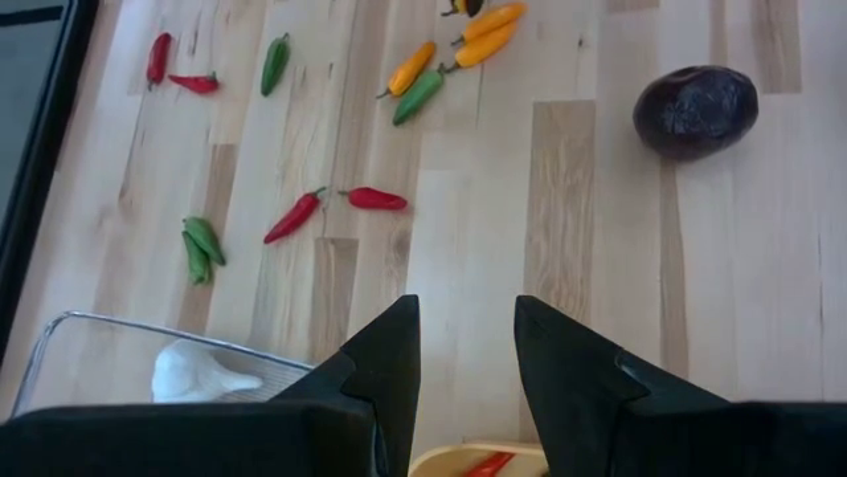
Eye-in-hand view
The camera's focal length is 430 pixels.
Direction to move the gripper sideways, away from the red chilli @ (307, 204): right.
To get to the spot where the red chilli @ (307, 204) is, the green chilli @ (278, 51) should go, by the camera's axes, 38 millimeters to the right, 145 millimeters down and 39 millimeters back.
